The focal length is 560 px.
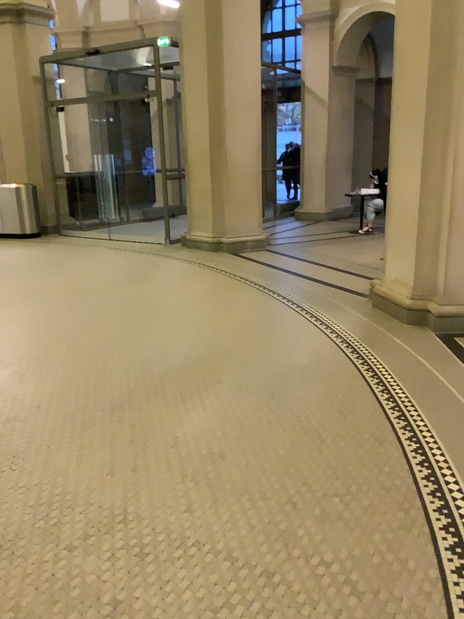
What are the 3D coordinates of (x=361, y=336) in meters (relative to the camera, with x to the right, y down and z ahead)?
(1.06, 0.22, 4.63)

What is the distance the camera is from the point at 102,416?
11.0 ft

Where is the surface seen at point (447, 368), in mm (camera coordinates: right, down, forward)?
(1509, 410, 3925)

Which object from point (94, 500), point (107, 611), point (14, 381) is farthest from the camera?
point (14, 381)

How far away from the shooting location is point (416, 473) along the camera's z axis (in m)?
2.67

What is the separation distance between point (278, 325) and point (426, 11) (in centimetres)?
278

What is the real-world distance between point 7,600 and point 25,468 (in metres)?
0.89

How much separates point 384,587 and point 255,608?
469 millimetres

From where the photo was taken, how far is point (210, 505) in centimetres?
249

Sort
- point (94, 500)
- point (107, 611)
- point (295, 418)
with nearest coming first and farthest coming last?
point (107, 611), point (94, 500), point (295, 418)

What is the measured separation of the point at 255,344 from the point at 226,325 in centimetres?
52

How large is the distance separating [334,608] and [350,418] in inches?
55.7

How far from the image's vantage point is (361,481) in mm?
2633

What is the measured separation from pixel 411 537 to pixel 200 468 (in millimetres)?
1029

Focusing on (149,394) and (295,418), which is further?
(149,394)

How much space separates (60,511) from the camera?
97.0 inches

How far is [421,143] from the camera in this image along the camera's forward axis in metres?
4.63

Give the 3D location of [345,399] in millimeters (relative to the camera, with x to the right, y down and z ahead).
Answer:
(703, 561, 3490)

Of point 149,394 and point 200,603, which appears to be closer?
point 200,603

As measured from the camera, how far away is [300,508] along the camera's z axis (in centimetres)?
246

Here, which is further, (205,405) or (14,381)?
(14,381)

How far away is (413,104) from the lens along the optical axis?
4647 millimetres

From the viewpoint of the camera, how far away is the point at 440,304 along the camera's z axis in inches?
188
